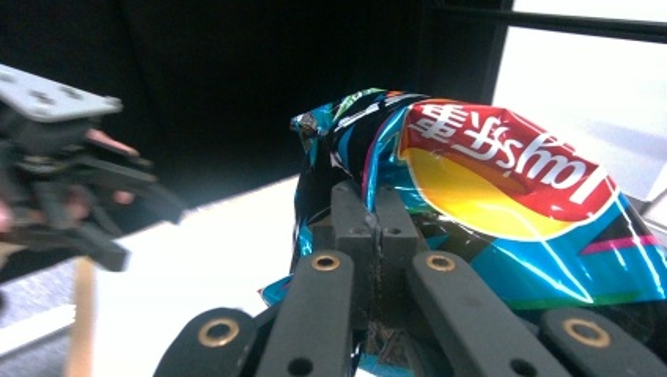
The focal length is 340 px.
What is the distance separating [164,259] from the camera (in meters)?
0.450

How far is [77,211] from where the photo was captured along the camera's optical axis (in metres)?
0.275

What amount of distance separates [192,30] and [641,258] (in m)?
1.228

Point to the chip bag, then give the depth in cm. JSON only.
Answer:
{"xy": [504, 189], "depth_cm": 11.3}

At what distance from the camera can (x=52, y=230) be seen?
24.2 cm

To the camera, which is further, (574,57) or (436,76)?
(436,76)

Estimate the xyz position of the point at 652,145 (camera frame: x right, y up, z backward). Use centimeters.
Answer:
(121.8, 16.4, -129.7)

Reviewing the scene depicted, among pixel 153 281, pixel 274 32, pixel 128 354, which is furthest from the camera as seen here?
pixel 274 32

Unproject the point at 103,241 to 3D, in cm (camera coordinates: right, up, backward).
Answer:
(-16.7, -3.9, -24.6)

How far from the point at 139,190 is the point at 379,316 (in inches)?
11.76

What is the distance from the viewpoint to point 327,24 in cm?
130.3

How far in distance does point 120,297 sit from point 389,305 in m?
0.432

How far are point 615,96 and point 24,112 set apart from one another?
1.707 m

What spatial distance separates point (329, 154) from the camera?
140 mm

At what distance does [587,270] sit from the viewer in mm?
94

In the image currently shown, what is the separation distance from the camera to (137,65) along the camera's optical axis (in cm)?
103.6

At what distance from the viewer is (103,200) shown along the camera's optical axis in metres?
0.312

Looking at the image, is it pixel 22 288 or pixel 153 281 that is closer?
pixel 153 281
